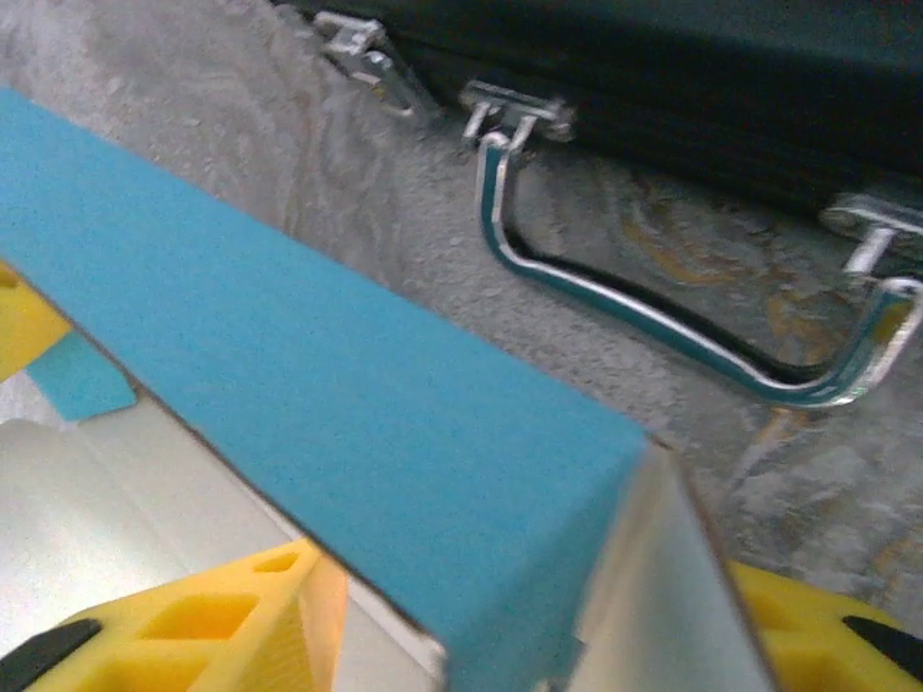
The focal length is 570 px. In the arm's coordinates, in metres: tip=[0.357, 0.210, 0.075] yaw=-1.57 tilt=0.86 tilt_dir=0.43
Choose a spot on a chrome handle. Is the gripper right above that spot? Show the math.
Chrome handle: at (834, 382)
Spot straight below the gripper: (469, 559)
Offset right in the picture: about 0.062 m
Offset up in the picture: about 0.031 m
Picture right, in the arm's axes = (cos(yaw), sin(yaw)) = (cos(-1.57), sin(-1.57)) = (0.001, -1.000)
Picture up, in the arm's axes = (-sin(yaw), cos(yaw)) = (1.000, 0.001)
Move = offset right * picture right + offset up * picture up = 0.062 * (0.001, -1.000) + 0.031 * (1.000, 0.001) = (0.031, -0.062) m
Target = tip + move = (0.357, 0.210) + (0.031, -0.062) = (0.388, 0.148) m
Length of the move = sqrt(0.031^2 + (-0.062)^2) = 0.069 m
Lined up (within 0.02 m)? 0.069 >= 0.02, so no
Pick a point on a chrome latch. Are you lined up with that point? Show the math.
Chrome latch: at (361, 51)
Spot straight below the gripper: (469, 559)
Offset right in the picture: about -0.034 m
Offset up in the picture: about 0.130 m
Picture right, in the arm's axes = (cos(yaw), sin(yaw)) = (cos(-1.57), sin(-1.57)) = (0.001, -1.000)
Picture up, in the arm's axes = (-sin(yaw), cos(yaw)) = (1.000, 0.001)
Move = offset right * picture right + offset up * picture up = -0.034 * (0.001, -1.000) + 0.130 * (1.000, 0.001) = (0.130, 0.034) m
Target = tip + move = (0.357, 0.210) + (0.130, 0.034) = (0.487, 0.244) m
Length of the move = sqrt(0.130^2 + 0.034^2) = 0.134 m
Lined up (within 0.02 m)? 0.134 >= 0.02, so no
